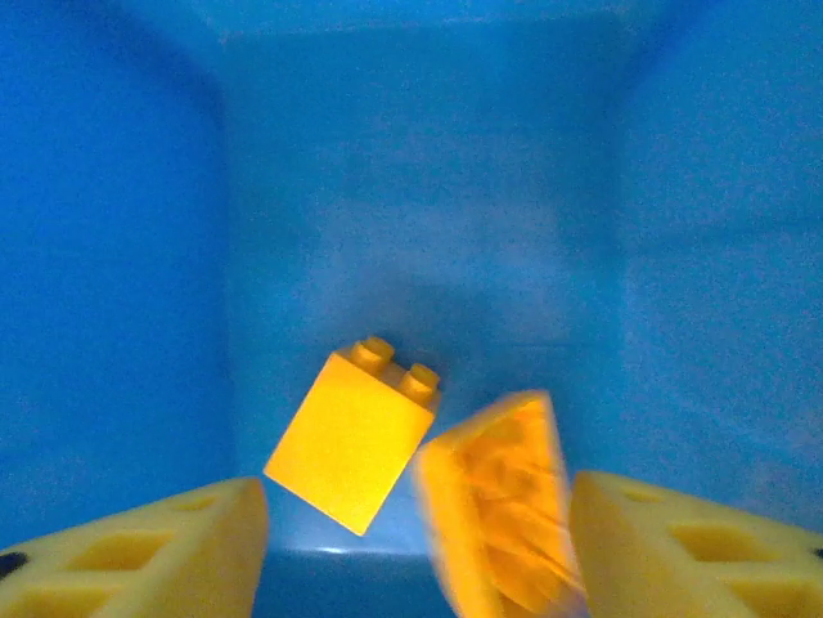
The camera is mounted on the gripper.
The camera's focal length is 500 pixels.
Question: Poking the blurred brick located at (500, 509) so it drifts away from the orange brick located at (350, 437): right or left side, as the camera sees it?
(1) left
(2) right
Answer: 1

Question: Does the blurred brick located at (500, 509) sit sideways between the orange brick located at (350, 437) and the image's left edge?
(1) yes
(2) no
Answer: 2

